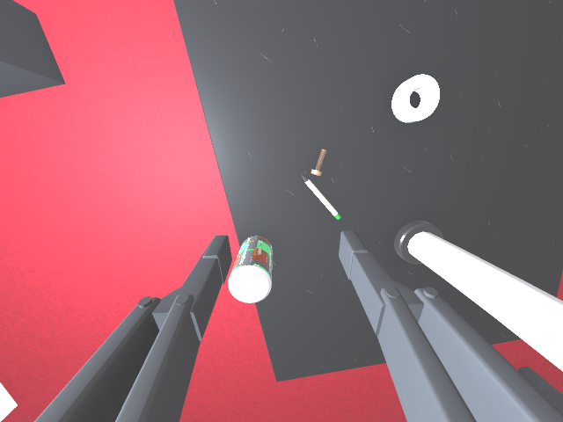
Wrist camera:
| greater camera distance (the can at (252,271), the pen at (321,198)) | pen |
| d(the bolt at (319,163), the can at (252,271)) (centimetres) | 21.9 |
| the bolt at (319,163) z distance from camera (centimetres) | 36.5 |
